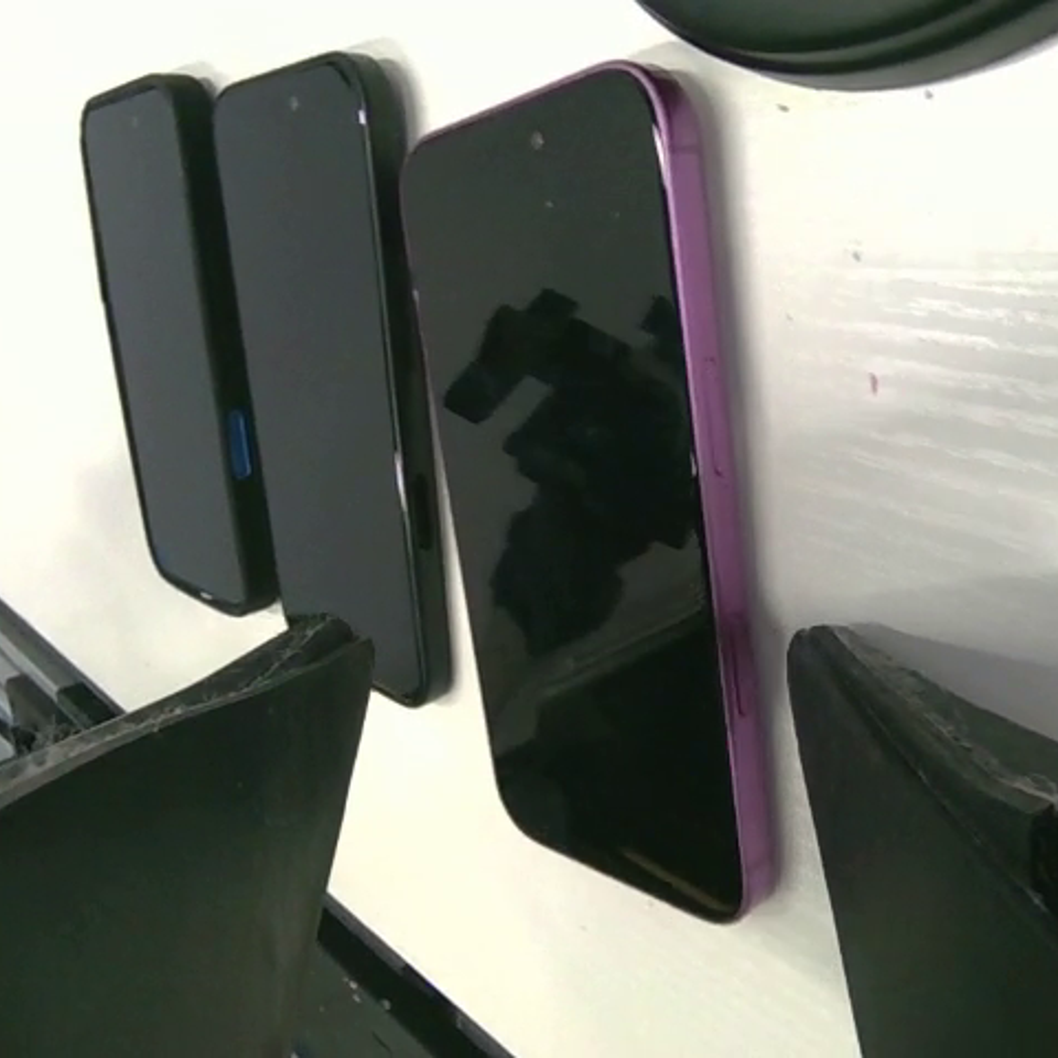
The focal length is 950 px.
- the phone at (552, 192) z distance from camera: 163 mm
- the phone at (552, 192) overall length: 147 mm
